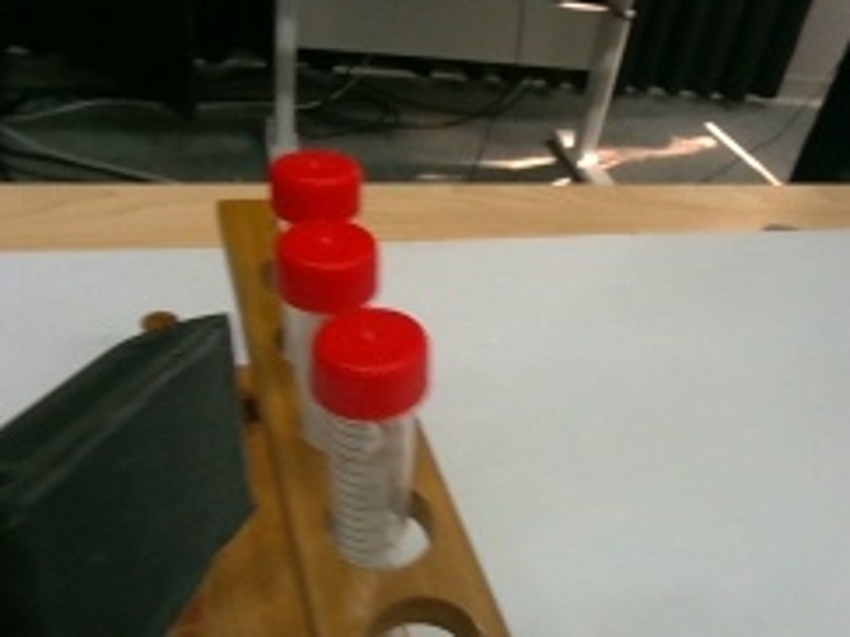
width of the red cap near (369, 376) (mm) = 19
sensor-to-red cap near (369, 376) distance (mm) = 127
